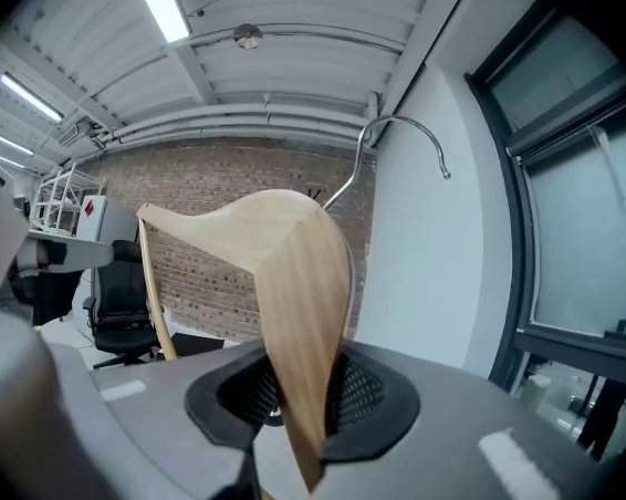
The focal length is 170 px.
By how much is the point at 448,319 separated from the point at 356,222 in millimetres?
1157

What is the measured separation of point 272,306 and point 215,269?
63.71 inches

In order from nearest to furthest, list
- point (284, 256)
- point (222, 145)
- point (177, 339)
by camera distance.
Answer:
point (284, 256)
point (177, 339)
point (222, 145)

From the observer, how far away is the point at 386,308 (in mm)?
1038

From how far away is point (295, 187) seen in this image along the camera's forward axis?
1559 millimetres

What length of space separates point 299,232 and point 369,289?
4.661ft

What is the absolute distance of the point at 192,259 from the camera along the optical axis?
4.633ft

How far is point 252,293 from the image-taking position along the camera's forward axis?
4.662 ft

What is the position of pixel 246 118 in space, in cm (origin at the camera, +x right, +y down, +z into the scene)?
(-62.5, -126.9, 131.2)

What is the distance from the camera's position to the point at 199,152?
1.544 meters

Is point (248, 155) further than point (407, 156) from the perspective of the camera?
Yes

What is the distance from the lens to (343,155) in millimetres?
1639

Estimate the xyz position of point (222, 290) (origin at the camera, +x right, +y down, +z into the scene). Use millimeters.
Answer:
(-838, 371, 1403)

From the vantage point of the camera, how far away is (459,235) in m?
0.561

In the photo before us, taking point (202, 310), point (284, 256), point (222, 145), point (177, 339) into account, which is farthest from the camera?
point (222, 145)

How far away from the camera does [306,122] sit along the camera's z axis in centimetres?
132.8

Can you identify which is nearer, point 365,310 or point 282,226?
point 282,226

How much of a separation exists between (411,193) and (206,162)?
198.2cm

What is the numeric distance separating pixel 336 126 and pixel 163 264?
7.190ft

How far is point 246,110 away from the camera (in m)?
1.185

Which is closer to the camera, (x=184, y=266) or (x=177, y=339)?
(x=177, y=339)

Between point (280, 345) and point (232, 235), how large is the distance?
69mm

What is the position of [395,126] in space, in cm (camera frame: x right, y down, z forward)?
(75.1, -112.3, 125.4)
